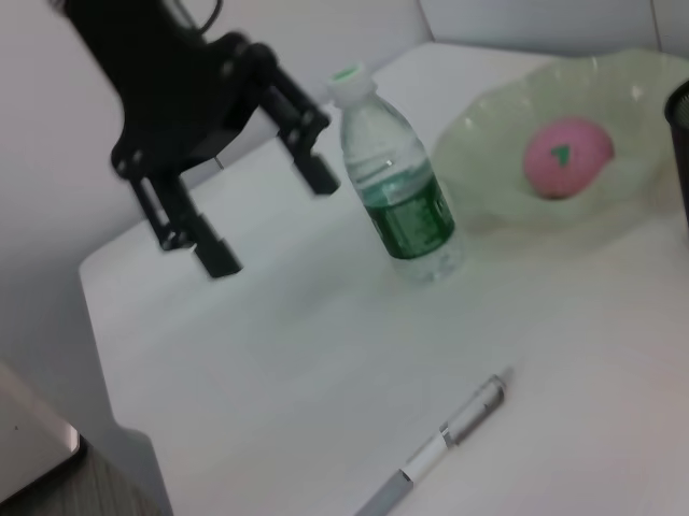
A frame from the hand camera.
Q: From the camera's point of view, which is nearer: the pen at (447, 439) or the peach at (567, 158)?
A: The pen.
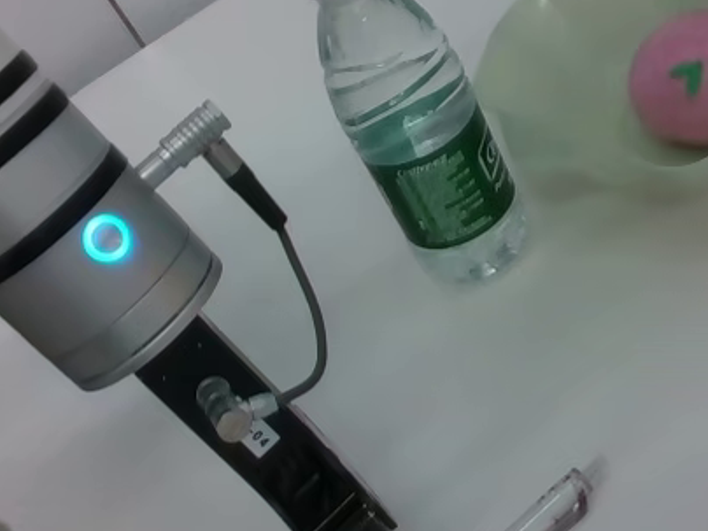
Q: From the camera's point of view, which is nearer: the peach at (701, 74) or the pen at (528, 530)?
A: The pen.
